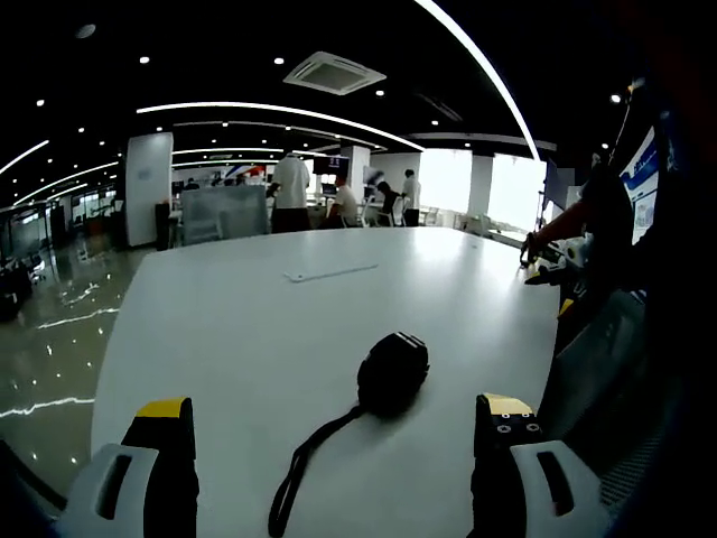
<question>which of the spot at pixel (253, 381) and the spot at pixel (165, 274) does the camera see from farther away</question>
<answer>The spot at pixel (165, 274)</answer>
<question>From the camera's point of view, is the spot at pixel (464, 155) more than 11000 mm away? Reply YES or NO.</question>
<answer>NO</answer>
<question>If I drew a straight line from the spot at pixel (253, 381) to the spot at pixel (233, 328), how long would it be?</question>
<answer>139 mm</answer>
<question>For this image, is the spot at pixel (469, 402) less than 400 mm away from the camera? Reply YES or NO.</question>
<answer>YES</answer>
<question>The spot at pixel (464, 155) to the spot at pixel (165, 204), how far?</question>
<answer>7336 mm</answer>
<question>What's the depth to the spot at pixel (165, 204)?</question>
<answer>3748 mm</answer>
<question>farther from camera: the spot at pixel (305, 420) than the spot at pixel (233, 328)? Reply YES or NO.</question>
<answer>NO</answer>
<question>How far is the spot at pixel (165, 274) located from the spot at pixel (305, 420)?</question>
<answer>652 mm</answer>
